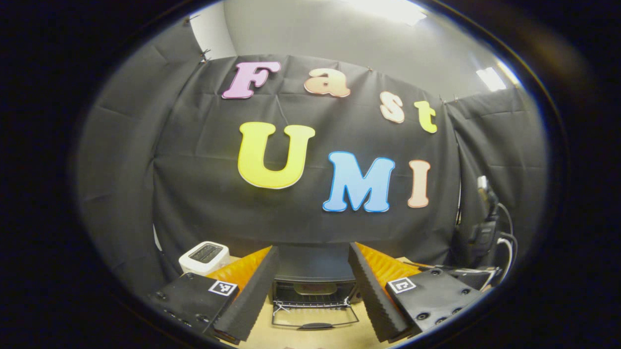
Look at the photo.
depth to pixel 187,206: 614 millimeters
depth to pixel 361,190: 738 millimeters
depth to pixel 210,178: 639 millimeters
